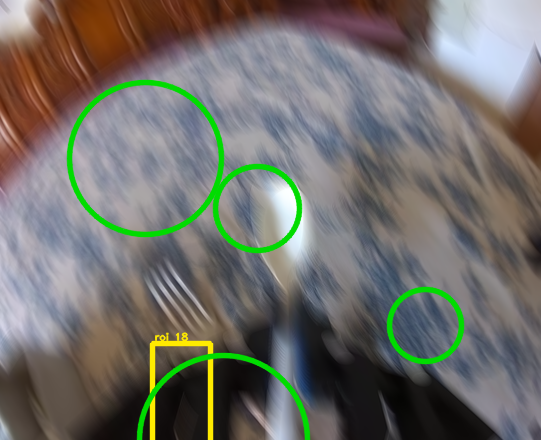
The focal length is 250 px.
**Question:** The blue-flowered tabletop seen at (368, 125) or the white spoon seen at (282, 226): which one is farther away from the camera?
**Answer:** The blue-flowered tabletop

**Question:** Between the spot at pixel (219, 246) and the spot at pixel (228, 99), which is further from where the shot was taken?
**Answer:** The spot at pixel (228, 99)

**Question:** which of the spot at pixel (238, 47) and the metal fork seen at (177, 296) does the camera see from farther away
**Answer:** The spot at pixel (238, 47)

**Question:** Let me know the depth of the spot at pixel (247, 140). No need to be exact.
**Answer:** Approximately 23 cm

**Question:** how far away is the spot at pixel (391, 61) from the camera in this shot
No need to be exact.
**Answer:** Approximately 31 cm

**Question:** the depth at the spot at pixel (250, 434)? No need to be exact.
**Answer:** Approximately 11 cm

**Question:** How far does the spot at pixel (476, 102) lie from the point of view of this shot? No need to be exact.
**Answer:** Approximately 101 cm

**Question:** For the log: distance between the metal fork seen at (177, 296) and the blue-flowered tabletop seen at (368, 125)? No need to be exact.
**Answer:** Approximately 23 cm

